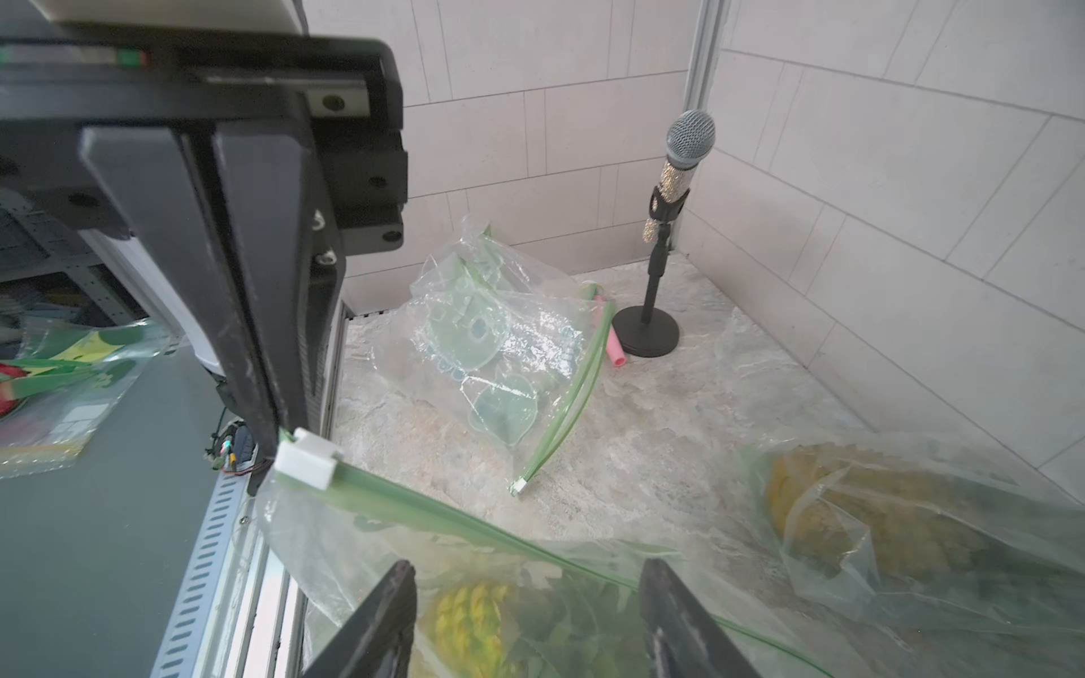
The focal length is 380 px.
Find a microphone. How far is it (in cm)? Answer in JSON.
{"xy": [646, 328], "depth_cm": 65.0}
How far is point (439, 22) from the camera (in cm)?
57.7
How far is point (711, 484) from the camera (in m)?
0.469
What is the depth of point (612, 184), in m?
0.800
